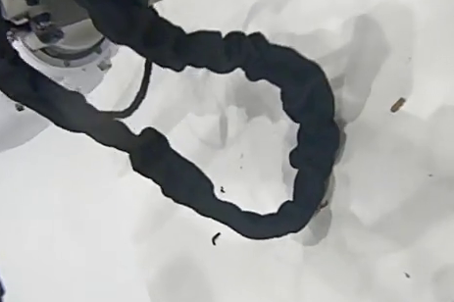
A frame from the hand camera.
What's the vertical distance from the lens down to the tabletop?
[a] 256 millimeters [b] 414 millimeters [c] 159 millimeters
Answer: [a] 256 millimeters
